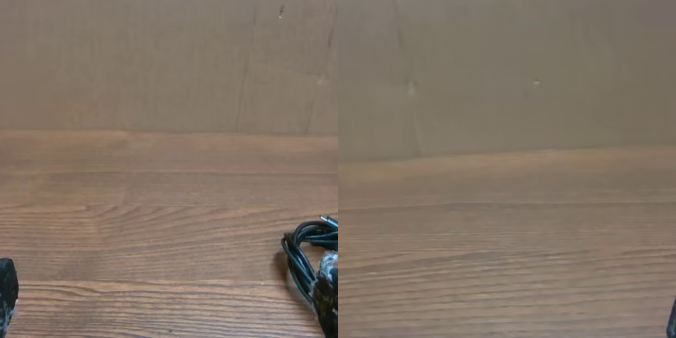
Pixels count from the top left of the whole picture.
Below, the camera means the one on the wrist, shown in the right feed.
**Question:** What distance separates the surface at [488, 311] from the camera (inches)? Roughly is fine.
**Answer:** 13 in

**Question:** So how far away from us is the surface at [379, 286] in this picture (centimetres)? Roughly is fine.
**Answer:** 37 cm

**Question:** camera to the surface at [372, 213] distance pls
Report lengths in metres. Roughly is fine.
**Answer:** 0.49 m

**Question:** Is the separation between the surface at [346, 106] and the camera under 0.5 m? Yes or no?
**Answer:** No

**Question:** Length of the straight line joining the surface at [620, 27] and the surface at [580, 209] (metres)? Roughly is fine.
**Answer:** 0.26 m

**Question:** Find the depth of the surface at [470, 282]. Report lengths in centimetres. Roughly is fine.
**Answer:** 37 cm

